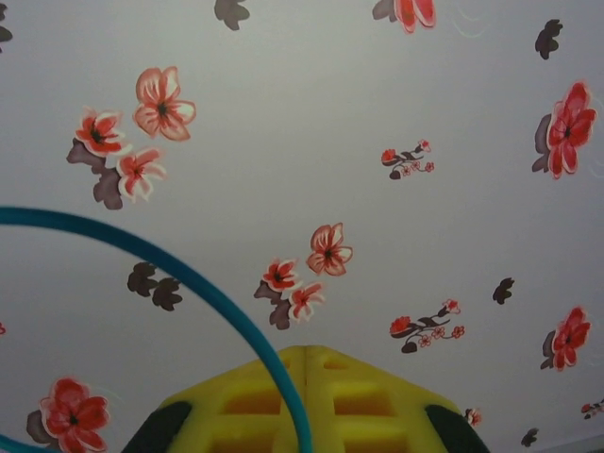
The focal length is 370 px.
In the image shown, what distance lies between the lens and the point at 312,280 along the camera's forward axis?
0.456m

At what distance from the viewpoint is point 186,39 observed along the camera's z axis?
345 mm

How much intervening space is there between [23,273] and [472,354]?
58.9 centimetres

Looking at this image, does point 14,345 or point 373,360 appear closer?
point 14,345

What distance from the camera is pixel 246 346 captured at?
0.462m

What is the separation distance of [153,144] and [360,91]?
0.732 ft

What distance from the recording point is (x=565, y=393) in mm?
634

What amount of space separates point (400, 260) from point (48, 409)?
455 millimetres

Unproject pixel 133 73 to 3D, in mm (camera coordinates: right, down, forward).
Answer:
(-157, -143, 343)

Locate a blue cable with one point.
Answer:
(189,276)

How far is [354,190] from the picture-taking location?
1.418 ft

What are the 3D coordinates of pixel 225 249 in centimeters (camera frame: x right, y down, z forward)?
(-8.7, 2.6, 41.8)

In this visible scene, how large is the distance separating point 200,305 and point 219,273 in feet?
0.148

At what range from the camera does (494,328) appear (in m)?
0.551

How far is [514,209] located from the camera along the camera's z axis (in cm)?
49.3

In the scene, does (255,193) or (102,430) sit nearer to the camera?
(255,193)

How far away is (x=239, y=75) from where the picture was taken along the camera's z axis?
36.6 centimetres

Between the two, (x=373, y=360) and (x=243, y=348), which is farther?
(x=373, y=360)
